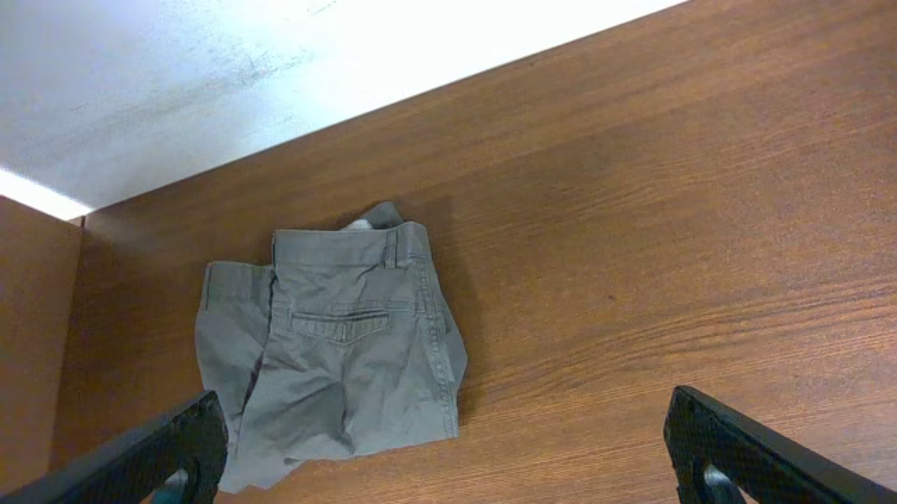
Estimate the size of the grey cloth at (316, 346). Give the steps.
True span ≈ 26.6 cm
Edges: (202, 377), (449, 311)
Span in the image = √((449 − 202)² + (377 − 311)²) = 256 px
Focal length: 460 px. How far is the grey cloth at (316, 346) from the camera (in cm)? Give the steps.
Depth = focal length × true span ÷ span in the image = 460 × 26.6 ÷ 256 = 47.8 cm
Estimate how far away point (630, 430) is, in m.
0.42
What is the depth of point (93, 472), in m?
0.06
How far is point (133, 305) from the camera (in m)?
0.63
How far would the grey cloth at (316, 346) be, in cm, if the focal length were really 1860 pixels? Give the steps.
Depth = focal length × true span ÷ span in the image = 1860 × 26.6 ÷ 256 = 193.3 cm
